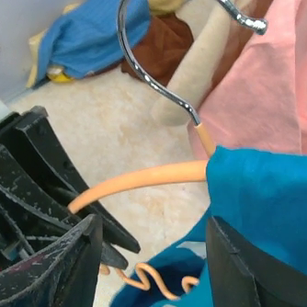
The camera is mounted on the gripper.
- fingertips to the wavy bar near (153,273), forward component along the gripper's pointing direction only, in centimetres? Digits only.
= 2.8
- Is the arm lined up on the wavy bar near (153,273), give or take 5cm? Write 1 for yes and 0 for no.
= 0
